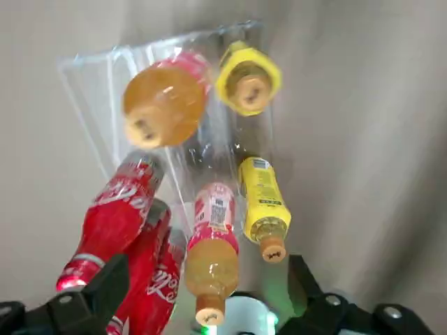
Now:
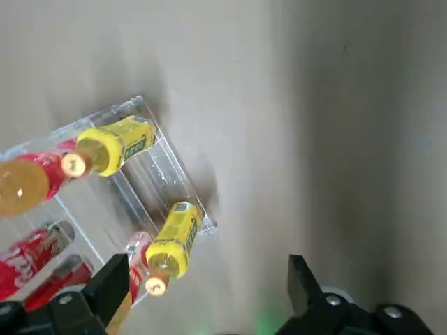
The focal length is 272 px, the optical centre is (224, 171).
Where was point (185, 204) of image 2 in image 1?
[263, 161]
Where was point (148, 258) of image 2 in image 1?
[256, 219]
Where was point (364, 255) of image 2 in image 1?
[404, 242]
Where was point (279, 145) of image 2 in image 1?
[381, 121]
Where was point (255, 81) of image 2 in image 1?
[392, 44]
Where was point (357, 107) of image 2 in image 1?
out of view
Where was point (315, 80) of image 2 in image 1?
out of view
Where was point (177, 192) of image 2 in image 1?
[254, 146]
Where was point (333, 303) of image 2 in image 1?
on the gripper
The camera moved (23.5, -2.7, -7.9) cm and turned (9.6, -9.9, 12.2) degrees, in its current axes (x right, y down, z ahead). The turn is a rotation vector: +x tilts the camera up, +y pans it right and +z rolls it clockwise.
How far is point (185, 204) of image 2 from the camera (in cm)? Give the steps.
Same point in image 1: (263, 161)
Lens distortion: small
Without the rotation = (263, 161) rotated by (-9.6, 9.9, -12.2) degrees = (315, 193)
Parallax in x = 315 - 185 = 130 px
Pixels from centre = 315 - 224 = 91 px
Depth = (focal length · move right - pixels from centre · move ahead) / parallax = (272 · 23.5 - 91 · (-7.9)) / 130 = (6392 - (-718.9)) / 130 = 7110.9 / 130 = 54.7 cm
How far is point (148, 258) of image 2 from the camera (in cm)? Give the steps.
Same point in image 1: (256, 219)
Lens distortion: small
Without the rotation = (256, 219) rotated by (-9.6, 9.9, -12.2) degrees = (323, 257)
Parallax in x = 323 - 148 = 175 px
Pixels from centre = 323 - 224 = 99 px
Depth = (focal length · move right - pixels from centre · move ahead) / parallax = (272 · 23.5 - 99 · (-7.9)) / 175 = (6392 - (-782.1)) / 175 = 7174.1 / 175 = 41.0 cm
